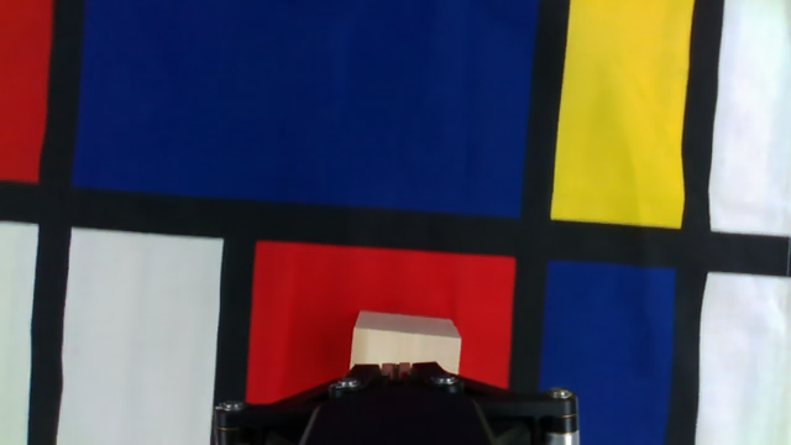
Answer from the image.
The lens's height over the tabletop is 37.0 centimeters.
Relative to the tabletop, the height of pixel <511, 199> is 0.0 centimeters.
